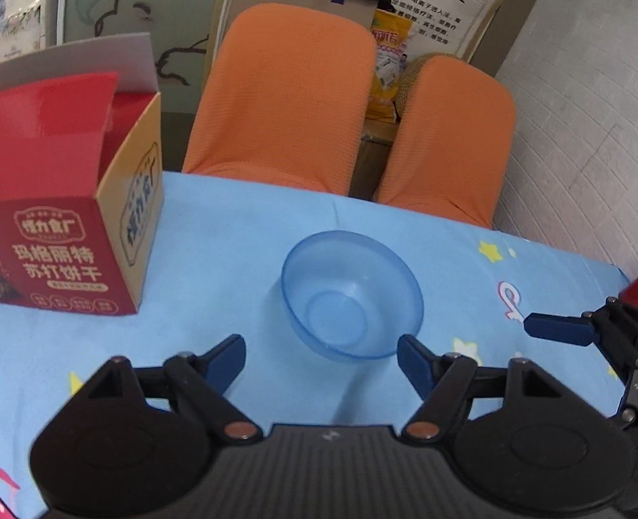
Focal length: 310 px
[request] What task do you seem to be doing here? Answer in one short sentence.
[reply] I seem to be reaching for the blue bowl on the table, perhaps to pick it up.
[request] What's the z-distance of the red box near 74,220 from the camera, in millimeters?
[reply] 110 mm.
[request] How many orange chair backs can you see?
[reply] Two chair backs
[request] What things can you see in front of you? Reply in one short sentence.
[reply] I can see a translucent blue bowl, a red and tan box, a light blue tablecloth, orange-covered chairs, a yellow packet and black gripper parts.
